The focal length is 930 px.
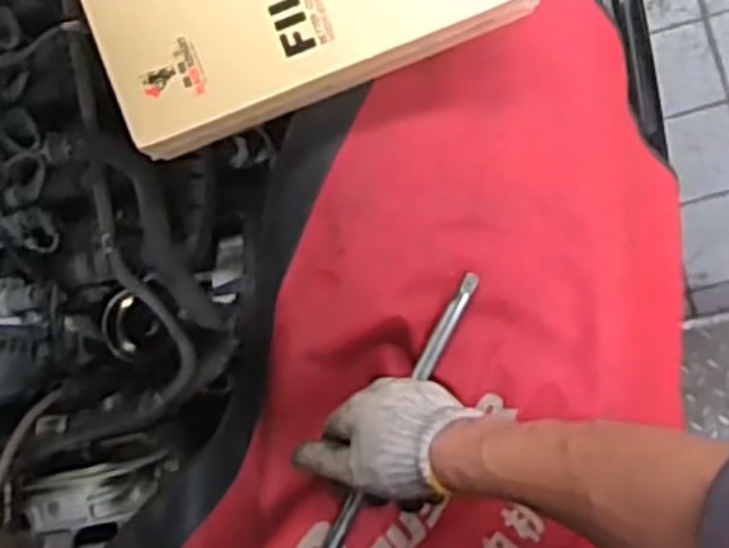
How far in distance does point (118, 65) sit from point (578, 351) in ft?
1.438

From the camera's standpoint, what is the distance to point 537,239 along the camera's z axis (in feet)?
2.565

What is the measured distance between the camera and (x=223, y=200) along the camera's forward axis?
87.0 cm

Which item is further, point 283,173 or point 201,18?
point 283,173

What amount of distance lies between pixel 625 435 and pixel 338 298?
29.6 cm

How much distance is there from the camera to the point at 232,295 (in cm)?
86.4

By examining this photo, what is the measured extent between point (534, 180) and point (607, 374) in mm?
175

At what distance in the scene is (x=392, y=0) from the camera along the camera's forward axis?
69.3 centimetres

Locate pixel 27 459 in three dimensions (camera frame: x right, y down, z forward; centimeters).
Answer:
(-28.8, 15.8, 82.2)

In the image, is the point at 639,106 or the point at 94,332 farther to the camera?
the point at 639,106

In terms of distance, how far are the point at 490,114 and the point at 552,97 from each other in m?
0.061

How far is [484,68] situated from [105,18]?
309 mm

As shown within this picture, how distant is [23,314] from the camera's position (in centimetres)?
81.0

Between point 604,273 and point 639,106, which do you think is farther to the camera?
point 639,106

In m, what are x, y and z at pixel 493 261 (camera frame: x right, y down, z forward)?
(0.108, -0.011, 0.774)

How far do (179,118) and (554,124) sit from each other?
0.319 m

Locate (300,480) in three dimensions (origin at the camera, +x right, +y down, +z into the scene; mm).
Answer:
(-55, 179, 826)

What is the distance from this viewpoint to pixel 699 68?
4.996 ft

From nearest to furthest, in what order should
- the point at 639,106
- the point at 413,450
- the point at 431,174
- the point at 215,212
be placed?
1. the point at 413,450
2. the point at 431,174
3. the point at 215,212
4. the point at 639,106

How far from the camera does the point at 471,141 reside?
2.529ft

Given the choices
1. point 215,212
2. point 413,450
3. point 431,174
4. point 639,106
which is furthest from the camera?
point 639,106

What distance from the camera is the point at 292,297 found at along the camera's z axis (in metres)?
0.788

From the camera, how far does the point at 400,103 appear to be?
2.487 ft
